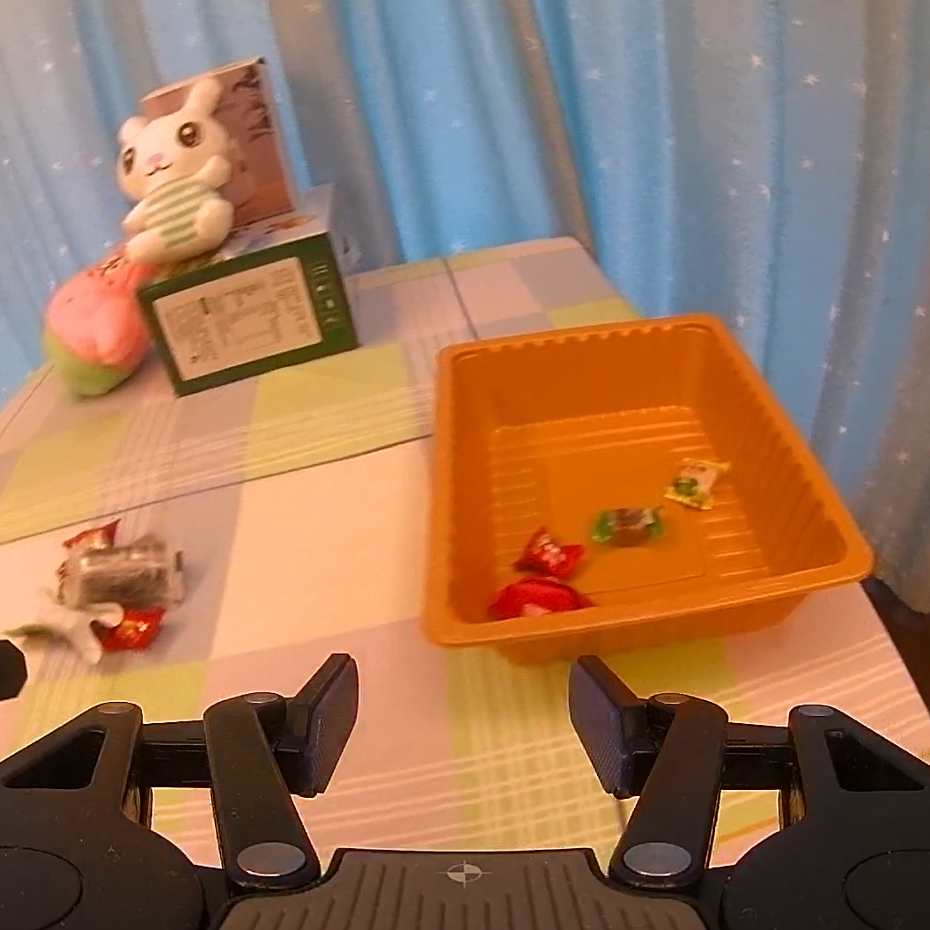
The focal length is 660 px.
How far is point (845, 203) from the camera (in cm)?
75.8
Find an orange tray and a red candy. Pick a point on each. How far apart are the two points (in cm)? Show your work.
Orange tray: pixel (555, 429), depth ≈ 49.7 cm
Red candy: pixel (545, 556), depth ≈ 38.3 cm
Offset across the image ≈ 9.1 cm
Depth offset = 49.7 - 38.3 = 11.4 cm
Straight-line distance = sqrt(offset across the image^2 + depth offset^2) = sqrt(9.1^2 + 11.4^2) = 14.6 cm
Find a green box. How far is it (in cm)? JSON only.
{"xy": [256, 306], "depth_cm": 60.6}
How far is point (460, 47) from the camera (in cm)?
73.1
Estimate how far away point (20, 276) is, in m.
1.007
